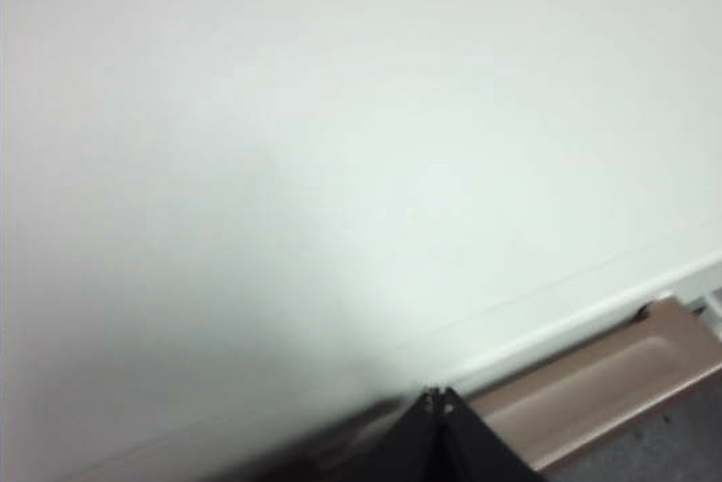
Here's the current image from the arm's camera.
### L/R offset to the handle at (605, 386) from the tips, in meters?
Around 0.044 m to the right.

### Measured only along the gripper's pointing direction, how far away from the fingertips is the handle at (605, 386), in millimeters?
The handle at (605, 386) is 43 mm ahead.

